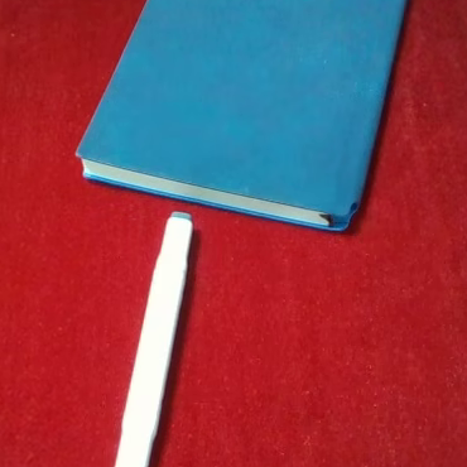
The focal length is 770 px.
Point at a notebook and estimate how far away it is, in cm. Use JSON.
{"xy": [241, 106], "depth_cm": 44.4}
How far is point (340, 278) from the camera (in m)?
0.399
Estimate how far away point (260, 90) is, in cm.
44.9
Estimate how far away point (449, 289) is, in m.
0.392
